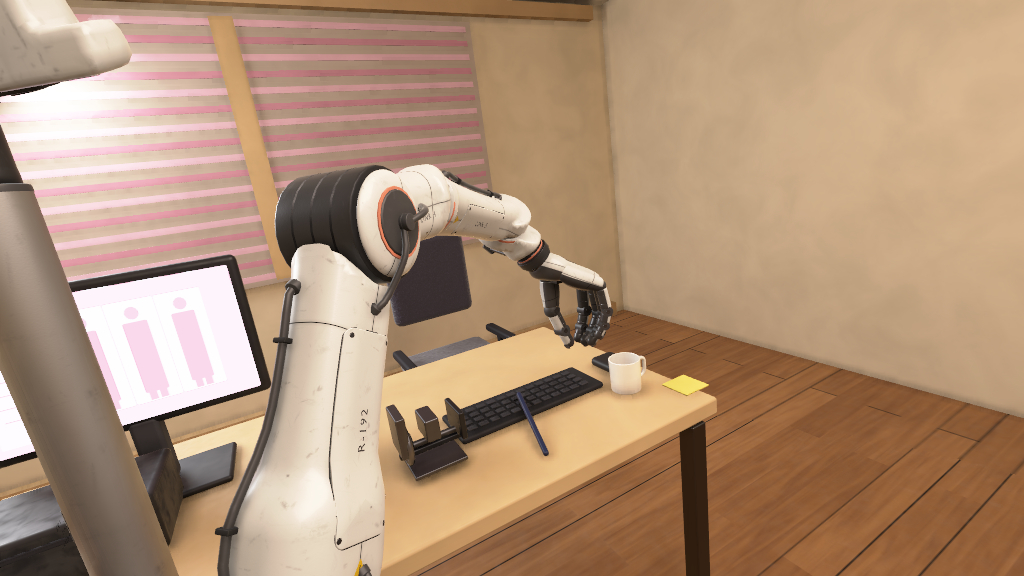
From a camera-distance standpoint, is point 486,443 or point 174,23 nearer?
point 486,443

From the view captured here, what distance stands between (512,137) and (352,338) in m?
3.399

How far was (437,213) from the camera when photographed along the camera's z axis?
0.496 metres

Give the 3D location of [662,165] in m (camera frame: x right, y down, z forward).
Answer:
(1.188, -0.967, 3.553)

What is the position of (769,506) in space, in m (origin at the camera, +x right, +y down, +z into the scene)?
(1.013, 0.860, 1.770)

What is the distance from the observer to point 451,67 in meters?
3.165

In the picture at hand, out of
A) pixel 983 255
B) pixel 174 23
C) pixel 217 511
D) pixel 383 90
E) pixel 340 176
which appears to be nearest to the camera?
pixel 340 176

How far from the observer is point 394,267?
0.384 metres

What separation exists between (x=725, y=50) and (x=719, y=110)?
0.360 m

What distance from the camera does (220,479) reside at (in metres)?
1.112

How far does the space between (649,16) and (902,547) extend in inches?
135.07

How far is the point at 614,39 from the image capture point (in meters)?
3.685

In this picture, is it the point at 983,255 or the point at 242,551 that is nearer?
the point at 242,551

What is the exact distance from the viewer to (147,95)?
94.53 inches

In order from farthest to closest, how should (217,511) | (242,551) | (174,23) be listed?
(174,23) → (217,511) → (242,551)

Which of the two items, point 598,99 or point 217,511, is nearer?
point 217,511

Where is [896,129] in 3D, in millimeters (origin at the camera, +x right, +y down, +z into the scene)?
(1911, -788, 2236)

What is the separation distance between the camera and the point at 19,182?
1.079 ft

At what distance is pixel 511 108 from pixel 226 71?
187.0 centimetres

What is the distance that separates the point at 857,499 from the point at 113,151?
12.527 feet

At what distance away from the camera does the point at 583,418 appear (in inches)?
46.96

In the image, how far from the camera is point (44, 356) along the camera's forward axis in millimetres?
332

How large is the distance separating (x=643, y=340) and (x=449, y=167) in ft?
6.532
